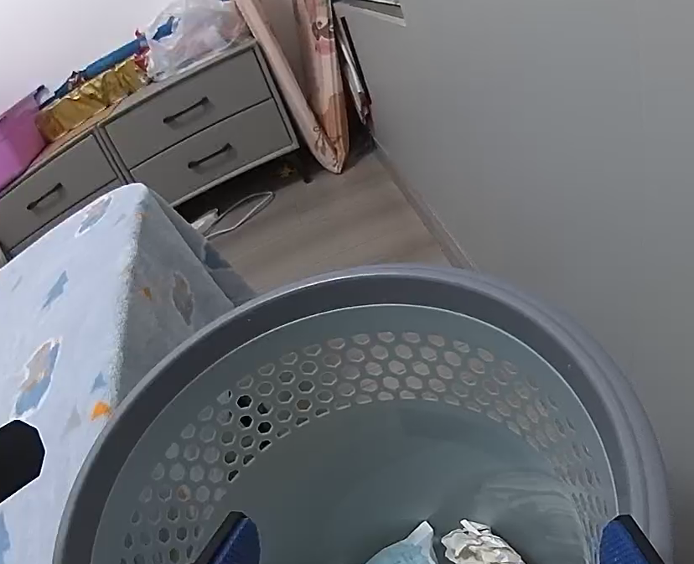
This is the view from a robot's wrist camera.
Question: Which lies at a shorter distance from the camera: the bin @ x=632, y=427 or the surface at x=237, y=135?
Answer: bin @ x=632, y=427

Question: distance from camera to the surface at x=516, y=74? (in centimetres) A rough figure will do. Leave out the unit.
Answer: 41

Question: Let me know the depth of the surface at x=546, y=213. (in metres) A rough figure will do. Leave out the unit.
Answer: 0.47

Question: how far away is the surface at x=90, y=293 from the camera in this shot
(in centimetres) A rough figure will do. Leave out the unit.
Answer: 43

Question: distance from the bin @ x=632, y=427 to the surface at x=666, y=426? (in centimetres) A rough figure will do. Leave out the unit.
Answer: 27

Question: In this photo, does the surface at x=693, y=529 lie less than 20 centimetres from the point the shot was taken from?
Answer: No

